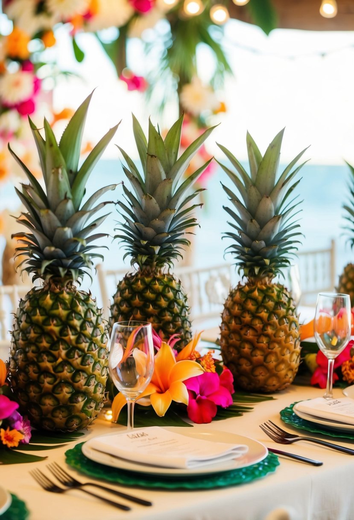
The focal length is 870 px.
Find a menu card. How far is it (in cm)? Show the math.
Location: (165, 448)
Edge pixels: (87, 442), (243, 454)
Size in pixels = √((243 - 87)² + (454 - 442)²) = 156 px
Real size ≈ 21.6 cm
Depth = focal length · real size / size in pixels = 870 · 21.6 / 156 = 120.5 cm
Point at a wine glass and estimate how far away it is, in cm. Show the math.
Location: (130, 360)
Edge pixels: (130, 429), (132, 320)
Size in pixels = √((132 - 130)² + (429 - 320)²) = 109 px
Real size ≈ 15.6 cm
Depth = focal length · real size / size in pixels = 870 · 15.6 / 109 = 124.5 cm
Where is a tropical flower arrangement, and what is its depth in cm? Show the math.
Location: (185, 382)
Edge pixels: (118, 393), (232, 384)
Size in pixels = √((232 - 118)² + (393 - 384)²) = 114 px
Real size ≈ 18.6 cm
Depth = focal length · real size / size in pixels = 870 · 18.6 / 114 = 141.9 cm
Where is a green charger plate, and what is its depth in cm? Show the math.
Location: (170, 481)
Edge pixels: (67, 461), (274, 471)
Size in pixels = √((274 - 67)² + (471 - 461)²) = 207 px
Real size ≈ 27.9 cm
Depth = focal length · real size / size in pixels = 870 · 27.9 / 207 = 117.3 cm
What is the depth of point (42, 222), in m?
1.341
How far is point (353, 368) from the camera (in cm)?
164.8
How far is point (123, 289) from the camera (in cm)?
157.7
